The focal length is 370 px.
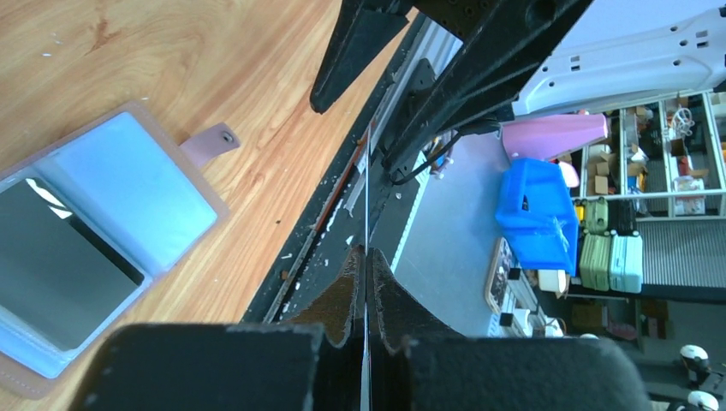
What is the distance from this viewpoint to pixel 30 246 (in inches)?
7.74

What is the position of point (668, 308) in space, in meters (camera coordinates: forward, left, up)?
(3.880, -3.167, -1.056)

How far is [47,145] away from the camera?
8.27 inches

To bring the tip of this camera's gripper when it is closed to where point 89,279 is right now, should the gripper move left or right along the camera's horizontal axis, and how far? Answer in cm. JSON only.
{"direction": "left", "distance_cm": 16.4}

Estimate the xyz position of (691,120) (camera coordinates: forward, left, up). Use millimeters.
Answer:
(4314, -3794, 1049)

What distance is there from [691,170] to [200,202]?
17.094ft

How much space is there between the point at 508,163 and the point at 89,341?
82.7cm

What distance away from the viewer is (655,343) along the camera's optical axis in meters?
3.902

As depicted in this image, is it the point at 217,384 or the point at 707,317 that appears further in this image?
the point at 707,317

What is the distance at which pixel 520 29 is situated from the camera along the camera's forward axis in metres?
0.123

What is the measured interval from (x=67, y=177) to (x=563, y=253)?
0.807 m

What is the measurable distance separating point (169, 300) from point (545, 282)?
52.11 inches

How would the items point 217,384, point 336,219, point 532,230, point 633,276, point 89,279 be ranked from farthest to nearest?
point 633,276 → point 532,230 → point 336,219 → point 89,279 → point 217,384

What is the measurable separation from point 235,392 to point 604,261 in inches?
168.41

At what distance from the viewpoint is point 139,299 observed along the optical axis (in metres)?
0.246

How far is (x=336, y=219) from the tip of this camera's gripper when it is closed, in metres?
0.254

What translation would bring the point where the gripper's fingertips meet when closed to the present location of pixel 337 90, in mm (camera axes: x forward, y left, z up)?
(20, 13, 72)

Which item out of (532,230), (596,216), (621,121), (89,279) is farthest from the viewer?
(621,121)

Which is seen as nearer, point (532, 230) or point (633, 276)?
point (532, 230)

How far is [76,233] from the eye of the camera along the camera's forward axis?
213mm

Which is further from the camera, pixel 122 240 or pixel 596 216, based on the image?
pixel 596 216

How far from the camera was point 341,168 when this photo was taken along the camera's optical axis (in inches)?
16.46

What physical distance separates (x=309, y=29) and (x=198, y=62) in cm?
14.1

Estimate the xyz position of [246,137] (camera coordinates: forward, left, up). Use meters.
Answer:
(0.319, 0.106, 0.062)

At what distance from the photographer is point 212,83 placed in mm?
297

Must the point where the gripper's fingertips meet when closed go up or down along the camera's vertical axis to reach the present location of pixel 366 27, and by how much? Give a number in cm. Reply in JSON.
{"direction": "up", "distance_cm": 9.3}

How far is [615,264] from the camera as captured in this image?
3528 millimetres
